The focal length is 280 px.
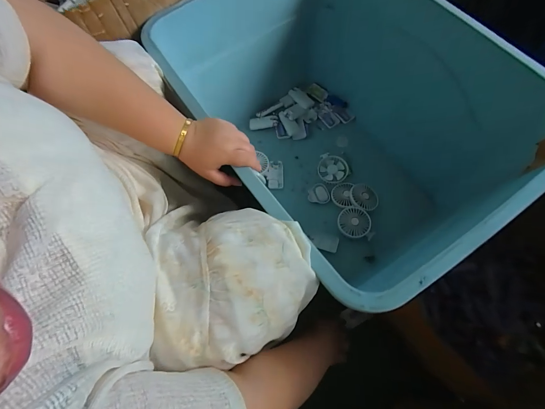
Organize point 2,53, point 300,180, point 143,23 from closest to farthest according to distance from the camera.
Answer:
point 2,53 → point 143,23 → point 300,180

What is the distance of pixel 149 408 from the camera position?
21.3cm

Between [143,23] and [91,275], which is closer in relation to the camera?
[91,275]

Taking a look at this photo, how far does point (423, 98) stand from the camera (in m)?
0.71

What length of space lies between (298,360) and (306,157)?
1.963 feet

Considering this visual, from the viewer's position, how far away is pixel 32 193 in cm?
21.8

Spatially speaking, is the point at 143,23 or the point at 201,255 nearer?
the point at 201,255

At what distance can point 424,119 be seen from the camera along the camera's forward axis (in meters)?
0.74

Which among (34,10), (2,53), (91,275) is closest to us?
(91,275)

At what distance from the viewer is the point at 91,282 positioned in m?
0.22

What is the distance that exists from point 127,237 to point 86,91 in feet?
0.70

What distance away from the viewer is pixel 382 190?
2.713 feet

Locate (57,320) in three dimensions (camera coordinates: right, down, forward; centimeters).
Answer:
(-14.4, 7.8, 18.7)

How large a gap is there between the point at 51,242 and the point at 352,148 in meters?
0.80

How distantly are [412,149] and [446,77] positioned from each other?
198mm

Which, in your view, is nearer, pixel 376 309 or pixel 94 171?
pixel 94 171

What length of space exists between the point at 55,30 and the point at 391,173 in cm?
78.3

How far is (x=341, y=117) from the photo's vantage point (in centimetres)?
90.3

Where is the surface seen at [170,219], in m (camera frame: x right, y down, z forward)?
(-0.155, 0.023, 0.426)

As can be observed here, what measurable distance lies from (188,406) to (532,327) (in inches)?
24.56

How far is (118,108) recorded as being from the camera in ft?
1.25

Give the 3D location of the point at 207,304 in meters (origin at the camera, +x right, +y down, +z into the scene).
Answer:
(-0.075, 0.115, 0.322)

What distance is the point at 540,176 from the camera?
39.1cm
